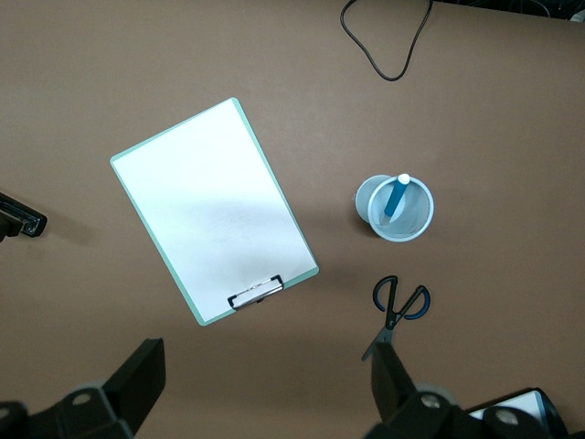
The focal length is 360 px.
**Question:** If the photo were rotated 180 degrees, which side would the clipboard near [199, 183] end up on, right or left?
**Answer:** right

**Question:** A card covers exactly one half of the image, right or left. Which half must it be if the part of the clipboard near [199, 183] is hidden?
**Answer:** left

